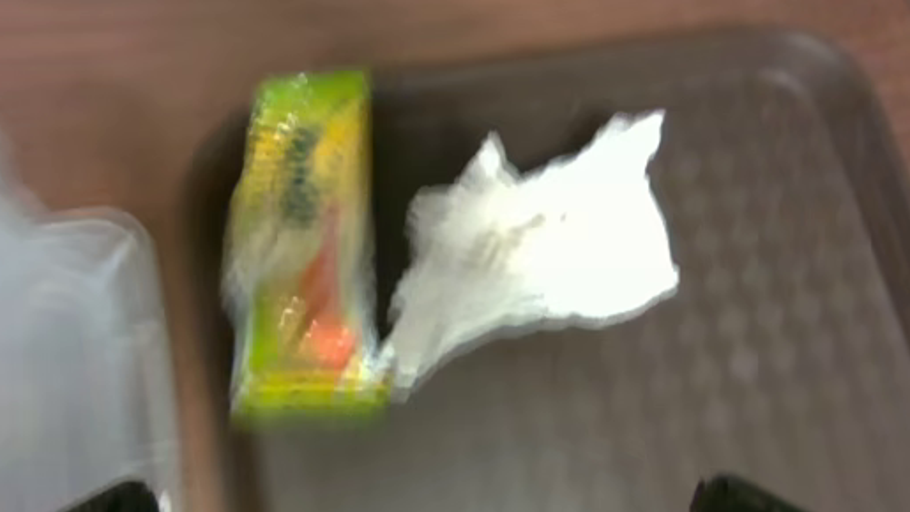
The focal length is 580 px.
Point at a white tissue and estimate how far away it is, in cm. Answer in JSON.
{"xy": [538, 244], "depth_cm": 20.6}
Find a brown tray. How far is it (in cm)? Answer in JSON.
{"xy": [492, 507], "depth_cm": 21.0}
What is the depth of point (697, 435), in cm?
22.2
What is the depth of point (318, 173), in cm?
20.3
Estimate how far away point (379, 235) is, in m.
0.226
